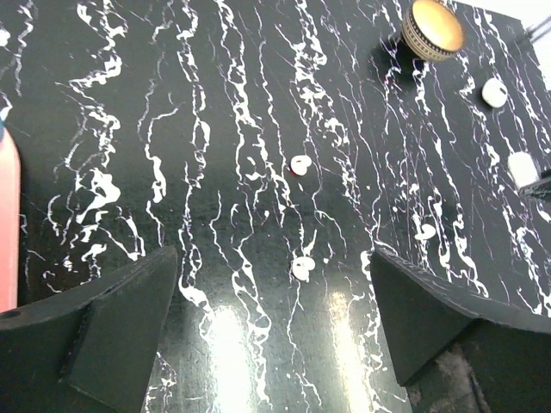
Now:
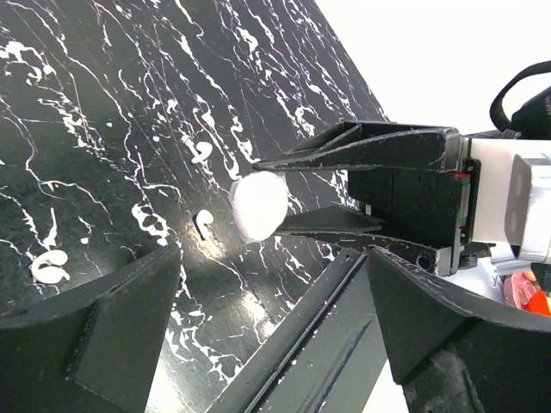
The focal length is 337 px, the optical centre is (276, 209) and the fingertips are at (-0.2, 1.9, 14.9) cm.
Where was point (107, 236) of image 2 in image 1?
[339, 264]
